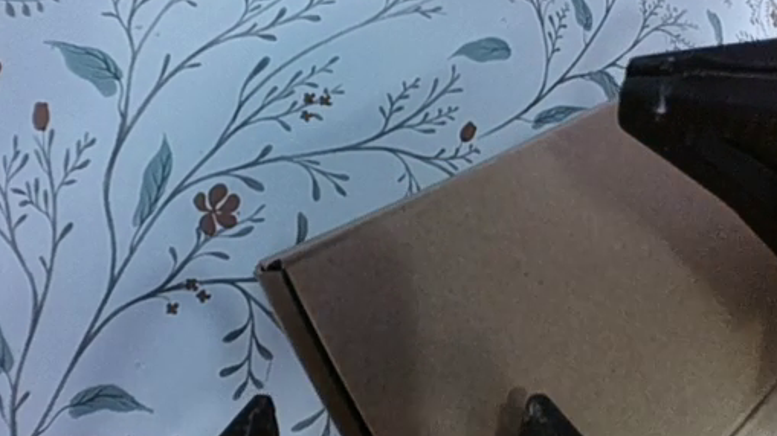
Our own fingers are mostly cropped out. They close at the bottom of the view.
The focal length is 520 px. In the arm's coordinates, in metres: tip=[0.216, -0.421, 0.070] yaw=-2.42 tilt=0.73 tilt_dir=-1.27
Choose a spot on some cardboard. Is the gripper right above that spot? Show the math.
Cardboard: at (571, 270)
Going straight down, the gripper lands at: (399, 424)
Offset right in the picture ≈ 0.040 m
Offset up in the picture ≈ 0.030 m
Picture right, in the arm's axes = (cos(yaw), sin(yaw)) = (cos(-2.42), sin(-2.42)) = (-0.751, -0.661)
Picture up, in the arm's axes = (-sin(yaw), cos(yaw)) = (0.661, -0.751)
Move = offset right × picture right + offset up × picture up = 0.040 × (-0.751, -0.661) + 0.030 × (0.661, -0.751) = (-0.010, -0.049) m
Target = tip + move = (0.216, -0.421) + (-0.010, -0.049) = (0.206, -0.470) m
Distance to move = √((-0.010)² + (-0.049)²) = 0.050 m
Lined up (within 0.02 m)? 0.050 ≥ 0.02, so no
